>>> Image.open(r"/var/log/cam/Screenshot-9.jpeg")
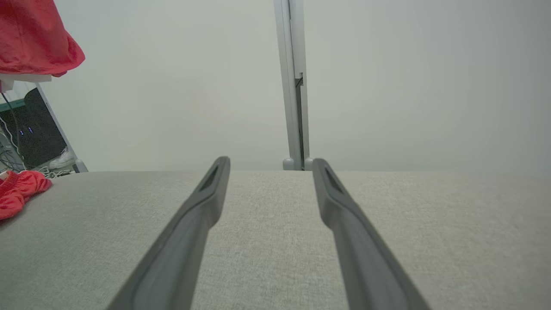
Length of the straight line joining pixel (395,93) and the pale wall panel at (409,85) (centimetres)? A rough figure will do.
approx 3 centimetres

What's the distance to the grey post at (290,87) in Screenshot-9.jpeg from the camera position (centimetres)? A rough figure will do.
Roughly 58 centimetres.

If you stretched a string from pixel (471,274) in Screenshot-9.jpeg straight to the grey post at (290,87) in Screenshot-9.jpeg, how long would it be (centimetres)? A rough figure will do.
About 51 centimetres apart.

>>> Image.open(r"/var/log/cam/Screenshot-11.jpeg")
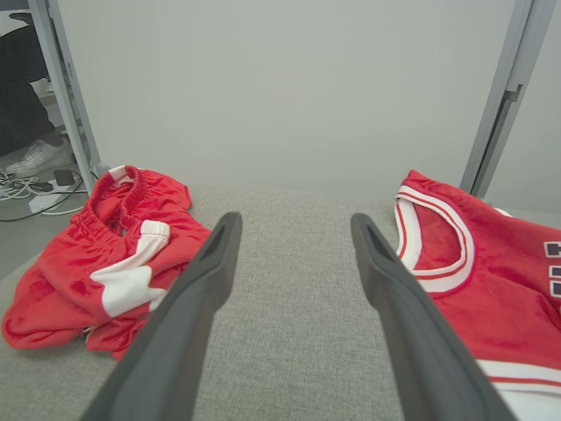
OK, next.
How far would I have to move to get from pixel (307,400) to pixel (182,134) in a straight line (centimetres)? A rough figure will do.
I get 70 centimetres.

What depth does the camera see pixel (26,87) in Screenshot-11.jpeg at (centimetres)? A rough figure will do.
127 centimetres, roughly.

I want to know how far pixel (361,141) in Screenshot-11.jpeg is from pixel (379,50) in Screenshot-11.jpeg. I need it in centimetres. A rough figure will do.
approx 19 centimetres

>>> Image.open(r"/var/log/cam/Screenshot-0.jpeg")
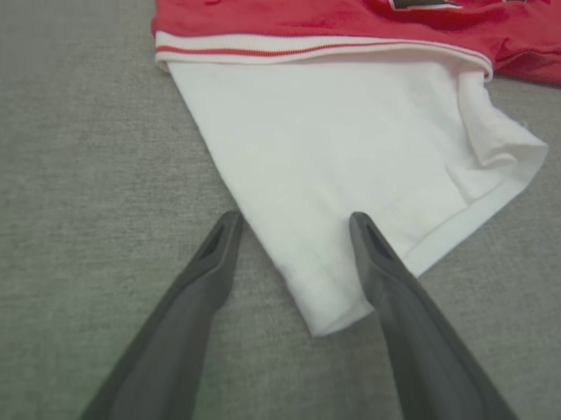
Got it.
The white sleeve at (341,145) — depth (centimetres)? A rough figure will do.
12 centimetres.

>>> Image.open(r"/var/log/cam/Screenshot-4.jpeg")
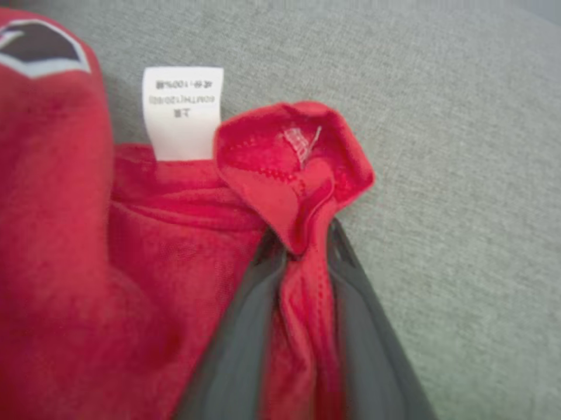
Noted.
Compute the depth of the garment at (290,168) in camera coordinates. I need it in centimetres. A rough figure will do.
About 10 centimetres.

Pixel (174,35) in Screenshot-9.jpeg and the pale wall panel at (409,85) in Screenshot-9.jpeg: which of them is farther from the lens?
Pixel (174,35) in Screenshot-9.jpeg.

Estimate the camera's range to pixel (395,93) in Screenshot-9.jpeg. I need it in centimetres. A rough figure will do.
52 centimetres from the camera.

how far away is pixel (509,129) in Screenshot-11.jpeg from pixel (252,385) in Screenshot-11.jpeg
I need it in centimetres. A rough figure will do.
The distance is about 68 centimetres.

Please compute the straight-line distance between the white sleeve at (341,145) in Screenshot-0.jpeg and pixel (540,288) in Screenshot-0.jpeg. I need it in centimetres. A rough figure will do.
I'd say 9 centimetres.

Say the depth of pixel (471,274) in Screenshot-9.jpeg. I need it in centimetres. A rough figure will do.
18 centimetres, roughly.

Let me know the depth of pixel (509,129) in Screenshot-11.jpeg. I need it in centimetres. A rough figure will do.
That's 55 centimetres.

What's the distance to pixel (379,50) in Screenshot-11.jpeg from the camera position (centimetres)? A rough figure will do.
54 centimetres.

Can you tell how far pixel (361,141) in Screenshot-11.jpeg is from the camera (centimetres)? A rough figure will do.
Roughly 64 centimetres from the viewpoint.

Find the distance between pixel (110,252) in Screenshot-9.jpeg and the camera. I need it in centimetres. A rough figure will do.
Around 24 centimetres.

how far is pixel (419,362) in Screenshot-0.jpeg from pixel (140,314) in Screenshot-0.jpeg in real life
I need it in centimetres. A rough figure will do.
Close to 7 centimetres.

